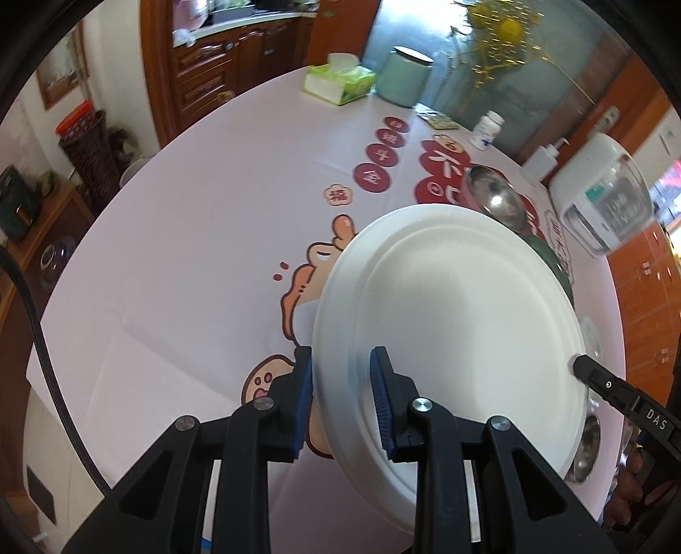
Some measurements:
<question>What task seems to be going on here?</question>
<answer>A gripper seems to be picking up or placing a plate at the table.</answer>
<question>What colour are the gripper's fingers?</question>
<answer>Black</answer>
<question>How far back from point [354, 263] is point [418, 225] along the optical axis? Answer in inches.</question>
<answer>0.9 inches</answer>
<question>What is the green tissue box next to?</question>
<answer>A pale green canister with a dark-rimmed lid</answer>
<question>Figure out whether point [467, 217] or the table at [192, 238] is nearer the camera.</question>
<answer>point [467, 217]</answer>
